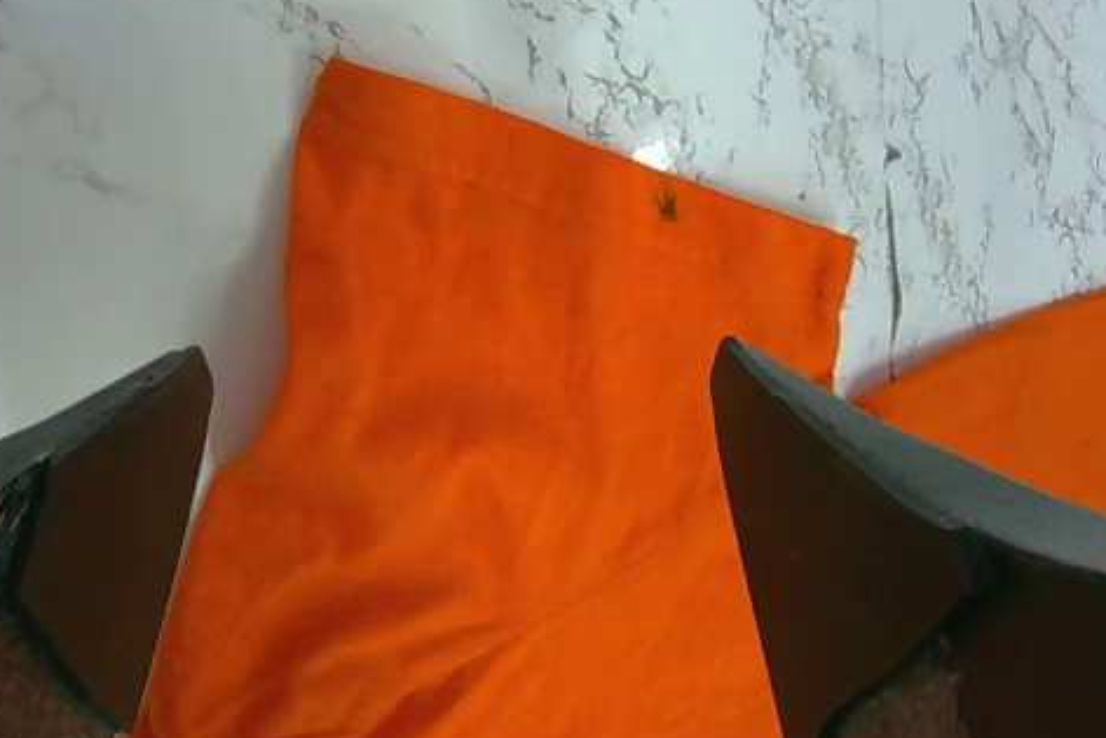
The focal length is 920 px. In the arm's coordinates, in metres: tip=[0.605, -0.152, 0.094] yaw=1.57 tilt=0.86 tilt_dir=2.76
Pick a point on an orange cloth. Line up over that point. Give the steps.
Orange cloth: pixel (460, 591)
Spot straight below the gripper: (345, 306)
Error right in the picture ≈ 0.031 m
Error up in the picture ≈ -0.077 m
Picture right, in the arm's axes = (cos(yaw), sin(yaw)) = (cos(1.57), sin(1.57)) = (0.001, 1.000)
Picture up, in the arm's axes = (-sin(yaw), cos(yaw)) = (-1.000, 0.001)
Move = error right · picture right + error up · picture up = 0.031 · (0.001, 1.000) + (-0.077) · (-1.000, 0.001) = (0.077, 0.031) m
New position = tip + move = (0.605, -0.152) + (0.077, 0.031) = (0.682, -0.121) m
Length of the move = √(0.077² + 0.031²) = 0.083 m
Lined up before the move (within 0.02 m)? 0.083 ≥ 0.02, so no
